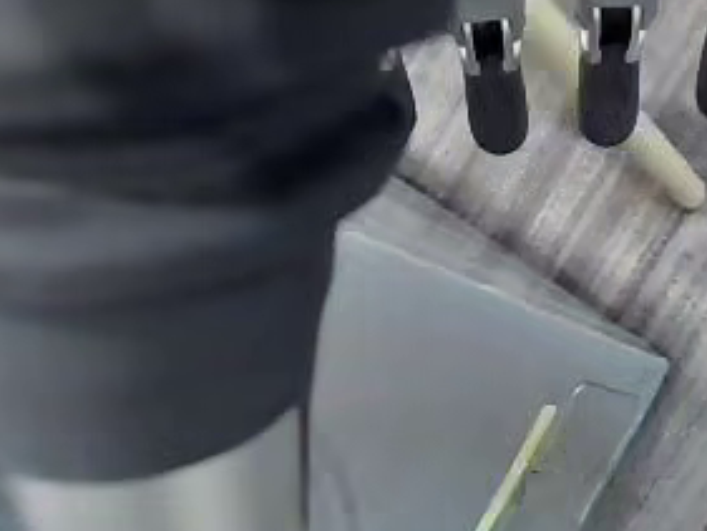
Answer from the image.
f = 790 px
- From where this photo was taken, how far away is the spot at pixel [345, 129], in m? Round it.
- 0.07 meters
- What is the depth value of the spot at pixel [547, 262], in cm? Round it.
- 67 centimeters
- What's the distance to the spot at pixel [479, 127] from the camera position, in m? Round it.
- 0.19 meters
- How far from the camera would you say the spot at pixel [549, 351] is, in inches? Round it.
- 17 inches
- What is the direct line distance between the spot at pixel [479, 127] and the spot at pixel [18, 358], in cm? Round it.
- 14 centimeters
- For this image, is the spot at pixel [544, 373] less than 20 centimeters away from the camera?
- no
